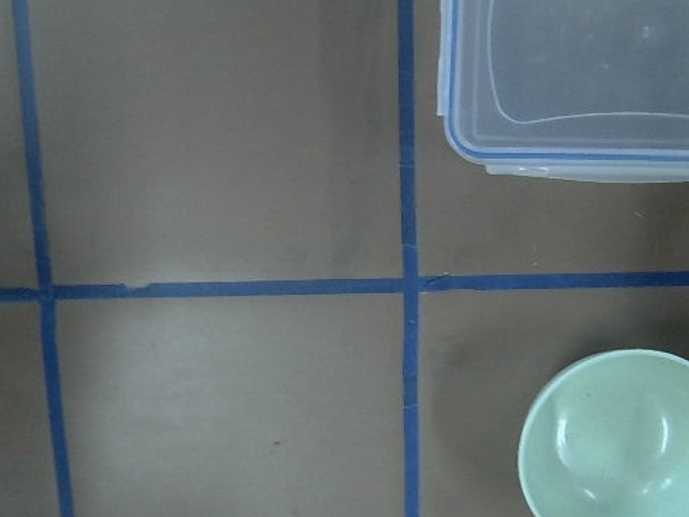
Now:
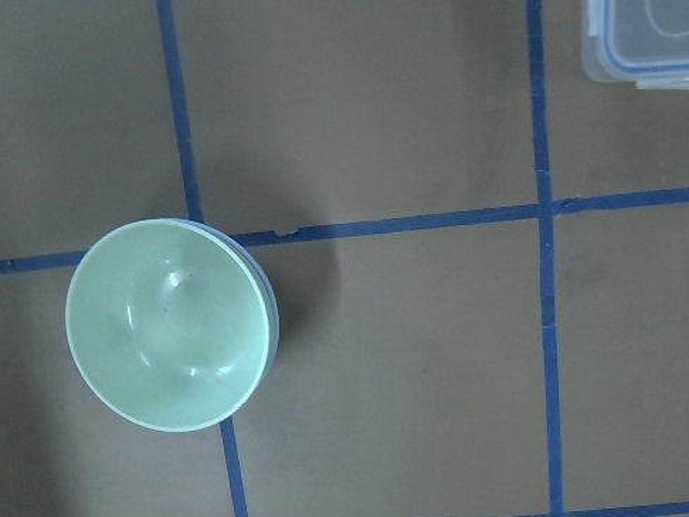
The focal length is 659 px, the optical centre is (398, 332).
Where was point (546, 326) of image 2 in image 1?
[407, 406]
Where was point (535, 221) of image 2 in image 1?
[399, 296]
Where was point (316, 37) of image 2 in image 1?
[179, 88]
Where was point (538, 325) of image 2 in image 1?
[399, 404]
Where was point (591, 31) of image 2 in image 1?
[439, 111]
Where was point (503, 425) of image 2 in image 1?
[359, 507]
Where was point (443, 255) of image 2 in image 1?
[301, 324]
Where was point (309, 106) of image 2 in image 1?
[168, 159]
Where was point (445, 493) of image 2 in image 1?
out of view
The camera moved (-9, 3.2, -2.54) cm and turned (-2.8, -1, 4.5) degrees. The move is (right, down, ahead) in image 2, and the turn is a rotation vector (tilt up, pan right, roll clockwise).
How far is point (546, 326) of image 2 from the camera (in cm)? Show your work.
Match in image 1: (407, 406)
Lens distortion: small
Corrected for the turn = (407, 406) rotated by (2.8, 1, -4.5) degrees = (423, 372)
Disparity in x = 423 - 546 = -123 px
Pixels from centre = 423 - 398 = 25 px
Depth = (focal length * move right - pixels from centre * move ahead) / disparity = (659 * (-9) - 25 * (-2.54)) / (-123) = (-5931 - (-63.5)) / (-123) = -5867.5 / (-123) = 47.7 cm
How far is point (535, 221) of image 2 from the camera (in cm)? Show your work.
Match in image 1: (399, 296)
Lens distortion: small
Corrected for the turn = (399, 296) rotated by (2.8, 1, -4.5) degrees = (406, 263)
Disparity in x = 406 - 535 = -129 px
Pixels from centre = 406 - 398 = 8 px
Depth = (focal length * move right - pixels from centre * move ahead) / disparity = (659 * (-9) - 8 * (-2.54)) / (-129) = (-5931 - (-20.32)) / (-129) = -5910.68 / (-129) = 45.8 cm
